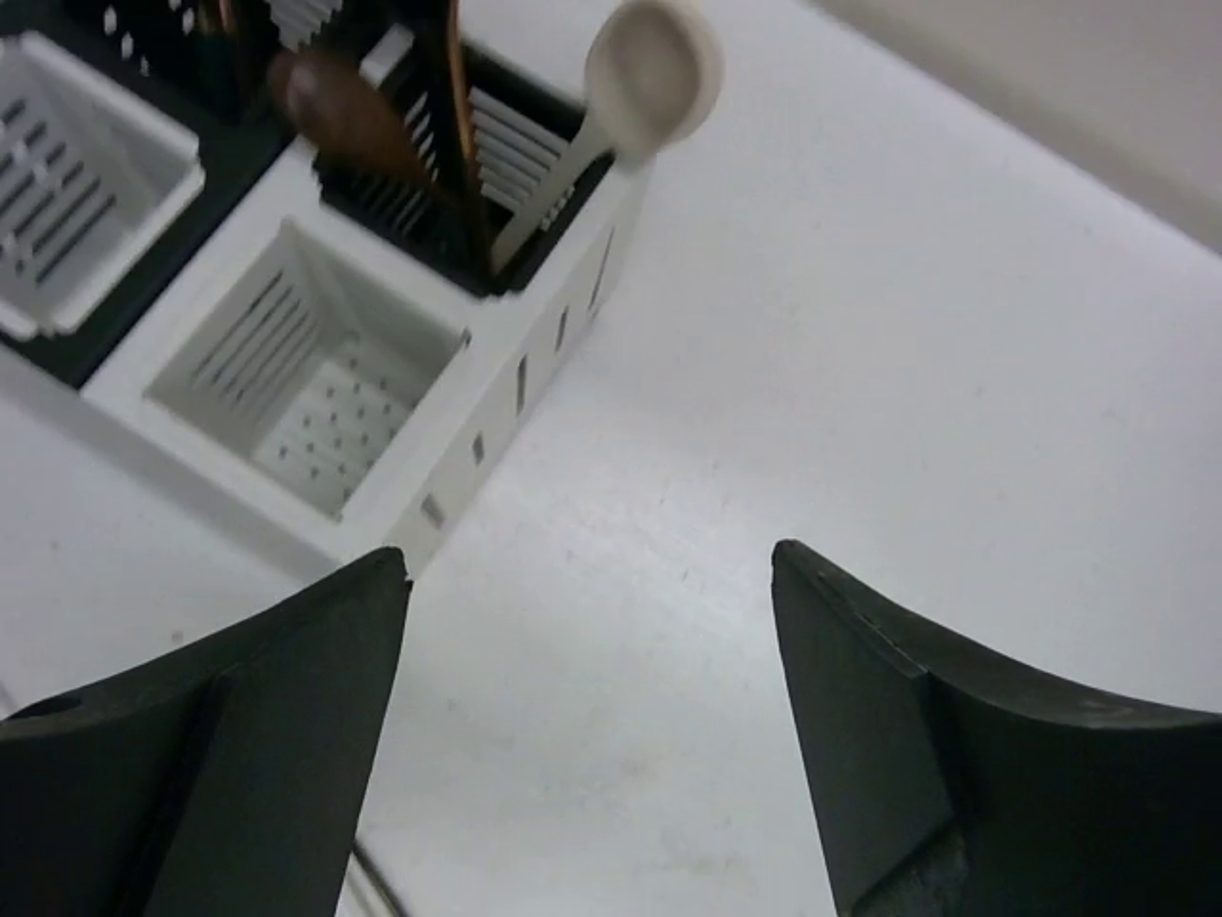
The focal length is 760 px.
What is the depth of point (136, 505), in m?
0.350
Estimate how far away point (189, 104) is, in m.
0.254
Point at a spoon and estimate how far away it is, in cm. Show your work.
Location: (319, 90)
Opposite edges: (335, 161), (391, 106)
Span in the image = sqrt((391 - 335)^2 + (161 - 106)^2) = 78 px
Actual span: about 2.7 cm
Distance from the camera = focal length * actual span / span in the image = 760 * 2.7 / 78 = 26.3 cm
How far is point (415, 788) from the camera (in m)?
0.345
